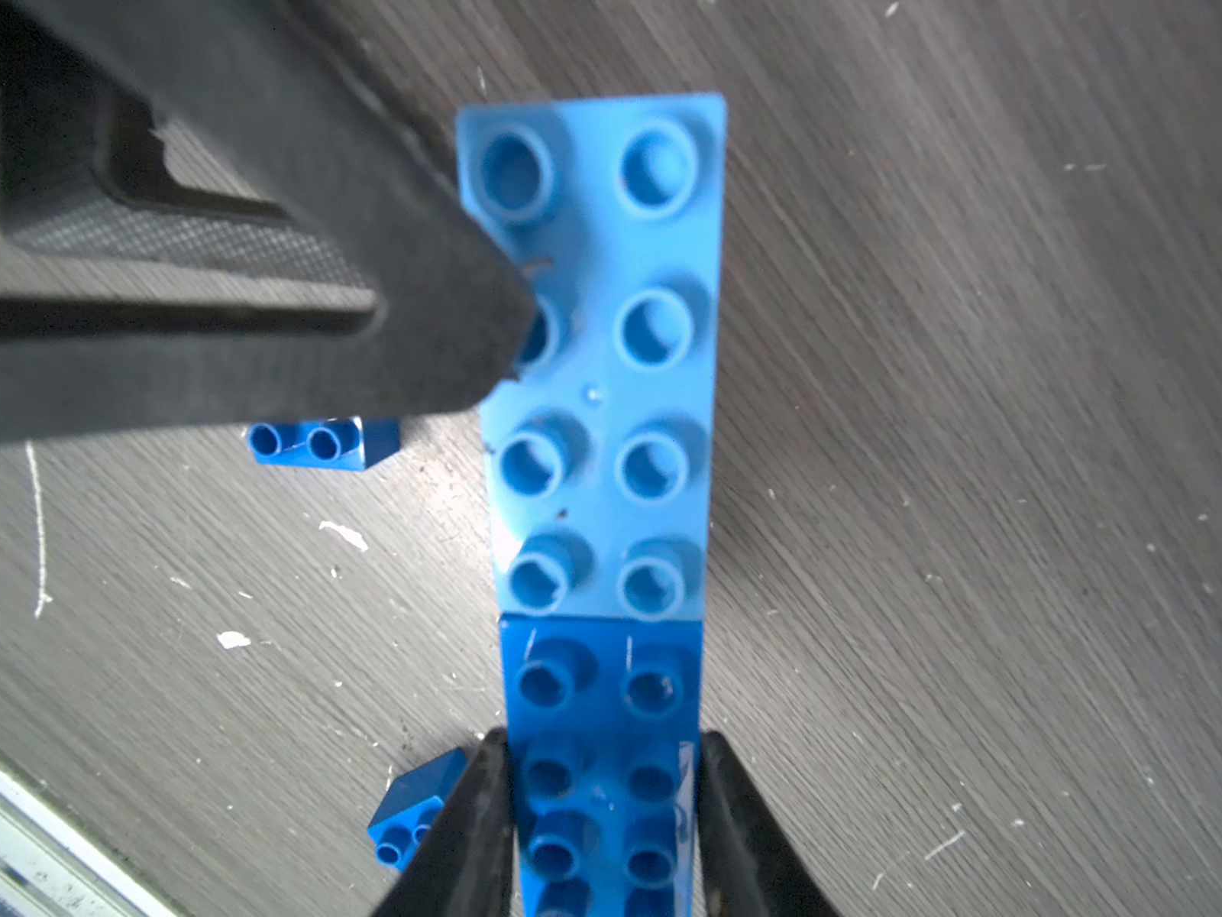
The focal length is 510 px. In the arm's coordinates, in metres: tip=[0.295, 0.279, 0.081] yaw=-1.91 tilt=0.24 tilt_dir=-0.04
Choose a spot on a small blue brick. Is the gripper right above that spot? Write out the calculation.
Small blue brick: pixel (416, 794)
Spot straight below the gripper: (633, 754)
Offset right in the picture ≈ -0.076 m
Offset up in the picture ≈ -0.068 m
Picture right, in the arm's axes = (cos(yaw), sin(yaw)) = (cos(-1.91), sin(-1.91)) = (-0.333, -0.943)
Picture up, in the arm's axes = (-sin(yaw), cos(yaw)) = (0.943, -0.333)
Move = offset right · picture right + offset up · picture up = -0.076 · (-0.333, -0.943) + (-0.068) · (0.943, -0.333) = (-0.039, 0.094) m
Goal = tip + move = (0.295, 0.279) + (-0.039, 0.094) = (0.256, 0.373) m
Length of the move = √((-0.039)² + 0.094²) = 0.102 m
Lined up (within 0.02 m)? 0.102 ≥ 0.02, so no
